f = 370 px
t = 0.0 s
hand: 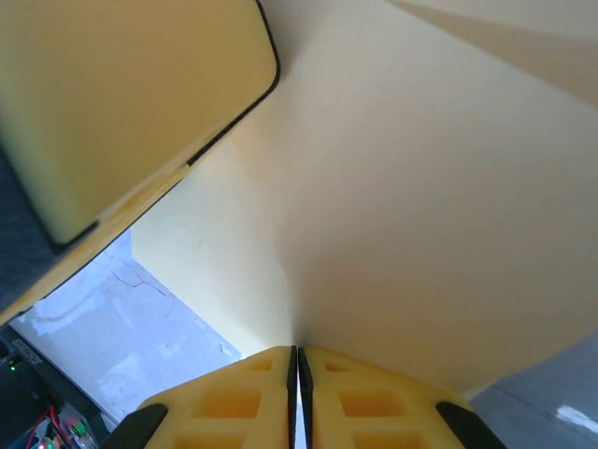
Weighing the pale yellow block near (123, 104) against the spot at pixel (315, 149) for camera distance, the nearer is the pale yellow block near (123, 104).
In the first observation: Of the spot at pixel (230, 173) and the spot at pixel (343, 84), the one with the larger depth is the spot at pixel (230, 173).
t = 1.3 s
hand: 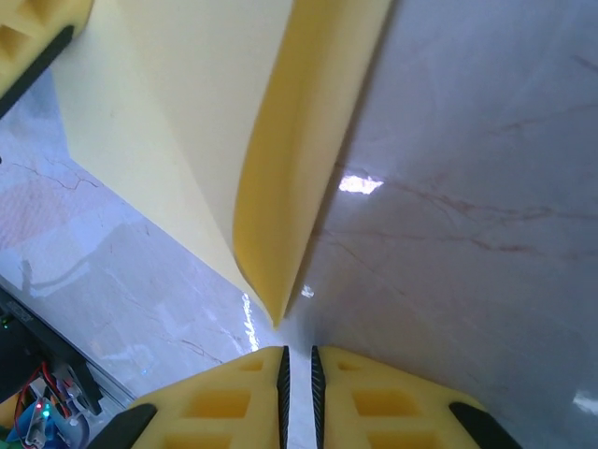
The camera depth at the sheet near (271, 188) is 3.0 in.
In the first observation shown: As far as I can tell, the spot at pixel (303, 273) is 3.1 in from the camera.
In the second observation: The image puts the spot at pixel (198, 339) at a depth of 5.3 in.
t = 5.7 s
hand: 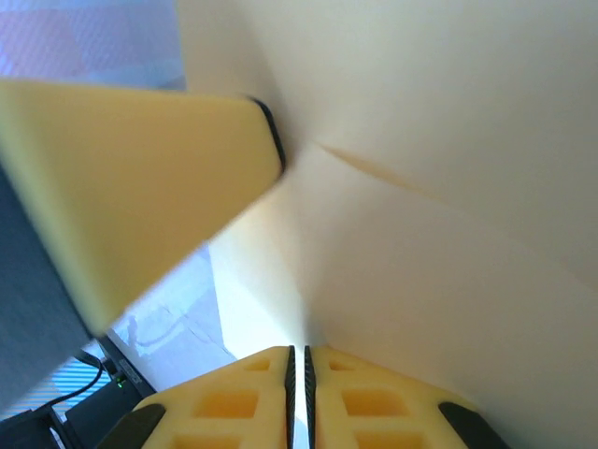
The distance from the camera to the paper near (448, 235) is 2.0 in.
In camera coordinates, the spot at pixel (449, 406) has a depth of 2.4 in.
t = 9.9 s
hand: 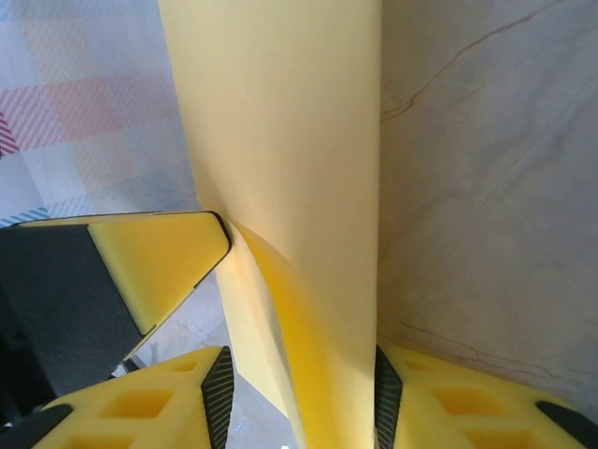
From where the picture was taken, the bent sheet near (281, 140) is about 3.6 in away.
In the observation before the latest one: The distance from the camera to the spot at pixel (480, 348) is 2.2 in.
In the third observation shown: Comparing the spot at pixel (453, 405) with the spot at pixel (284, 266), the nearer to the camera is the spot at pixel (453, 405).
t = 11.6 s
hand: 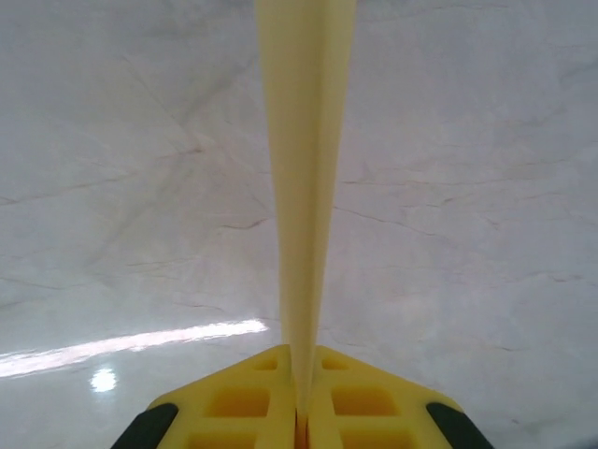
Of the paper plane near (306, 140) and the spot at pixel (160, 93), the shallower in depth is the spot at pixel (160, 93).
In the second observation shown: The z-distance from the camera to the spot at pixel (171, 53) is 3.0 in.
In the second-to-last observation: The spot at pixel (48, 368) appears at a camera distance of 4.1 in.
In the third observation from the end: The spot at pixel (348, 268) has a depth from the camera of 2.7 in.
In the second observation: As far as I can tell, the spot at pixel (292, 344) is 3.9 in from the camera.
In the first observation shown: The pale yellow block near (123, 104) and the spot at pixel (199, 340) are 3.9 in apart.
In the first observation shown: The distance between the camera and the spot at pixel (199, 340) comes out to 4.8 in.
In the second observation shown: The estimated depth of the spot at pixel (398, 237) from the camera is 2.5 in.
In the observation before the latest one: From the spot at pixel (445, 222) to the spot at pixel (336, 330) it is 1.6 in.
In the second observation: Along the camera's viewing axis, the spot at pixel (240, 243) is 3.6 in out.
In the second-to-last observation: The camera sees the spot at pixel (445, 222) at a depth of 2.8 in.
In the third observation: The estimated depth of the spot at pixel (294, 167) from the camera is 2.7 in.
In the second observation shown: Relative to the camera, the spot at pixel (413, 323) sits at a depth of 2.8 in.
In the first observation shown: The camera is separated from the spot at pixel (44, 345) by 11.4 in.
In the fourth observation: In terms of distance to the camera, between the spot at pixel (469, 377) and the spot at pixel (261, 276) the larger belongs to the spot at pixel (261, 276).
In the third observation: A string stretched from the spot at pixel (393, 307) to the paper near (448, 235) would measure 0.8 in.
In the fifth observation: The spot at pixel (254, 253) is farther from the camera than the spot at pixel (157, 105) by 1.2 in.
